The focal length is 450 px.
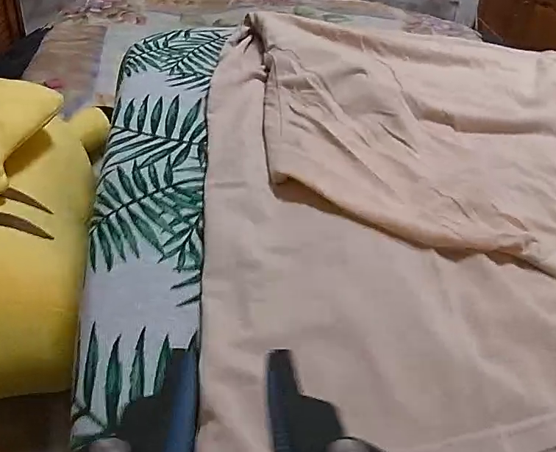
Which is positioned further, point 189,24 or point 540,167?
point 189,24

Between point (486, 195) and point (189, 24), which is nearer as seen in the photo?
point (486, 195)

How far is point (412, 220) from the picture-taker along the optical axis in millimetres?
226

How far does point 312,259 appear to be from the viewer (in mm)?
208

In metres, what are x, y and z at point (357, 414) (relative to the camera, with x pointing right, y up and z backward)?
(0.031, -0.070, -0.159)

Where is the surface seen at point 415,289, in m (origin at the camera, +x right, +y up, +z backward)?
(0.063, -0.028, -0.201)

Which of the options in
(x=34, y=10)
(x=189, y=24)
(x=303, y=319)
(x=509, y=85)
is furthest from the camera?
(x=34, y=10)

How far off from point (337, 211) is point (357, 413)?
4.18 inches

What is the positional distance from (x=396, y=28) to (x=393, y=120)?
111.3 cm

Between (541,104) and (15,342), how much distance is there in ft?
1.573

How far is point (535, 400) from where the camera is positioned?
16.6 centimetres

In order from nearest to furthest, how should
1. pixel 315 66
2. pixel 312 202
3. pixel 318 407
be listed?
pixel 318 407 → pixel 312 202 → pixel 315 66

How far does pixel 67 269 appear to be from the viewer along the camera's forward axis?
31.5cm

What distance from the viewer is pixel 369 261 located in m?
0.210

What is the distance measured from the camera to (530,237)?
0.757 feet

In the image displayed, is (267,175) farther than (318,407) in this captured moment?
Yes

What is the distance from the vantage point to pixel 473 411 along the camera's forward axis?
0.531 feet

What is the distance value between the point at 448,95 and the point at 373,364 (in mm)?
251

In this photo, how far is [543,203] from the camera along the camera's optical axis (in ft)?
0.842

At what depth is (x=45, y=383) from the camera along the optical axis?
0.295 m

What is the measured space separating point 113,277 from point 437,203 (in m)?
0.171

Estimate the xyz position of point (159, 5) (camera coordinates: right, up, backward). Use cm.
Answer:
(-32.2, 63.4, -115.3)

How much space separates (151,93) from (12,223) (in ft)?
0.488
